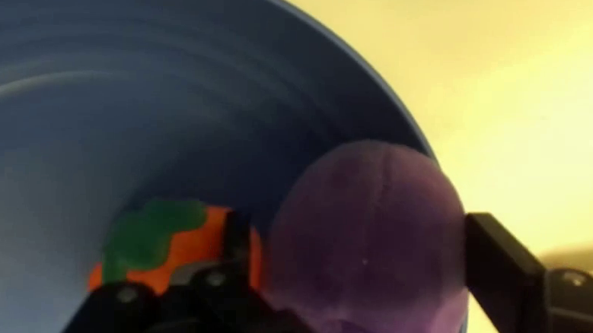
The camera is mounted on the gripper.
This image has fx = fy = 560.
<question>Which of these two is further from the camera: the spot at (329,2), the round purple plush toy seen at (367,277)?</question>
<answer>spot at (329,2)</answer>
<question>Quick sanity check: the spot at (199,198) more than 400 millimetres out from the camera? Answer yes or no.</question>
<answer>No</answer>
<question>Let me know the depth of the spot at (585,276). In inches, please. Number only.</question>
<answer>5.1</answer>
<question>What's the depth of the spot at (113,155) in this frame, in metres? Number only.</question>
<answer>0.186</answer>
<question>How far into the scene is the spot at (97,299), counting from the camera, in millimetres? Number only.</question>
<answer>111</answer>
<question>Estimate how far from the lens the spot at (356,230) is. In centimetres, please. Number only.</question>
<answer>15.9</answer>
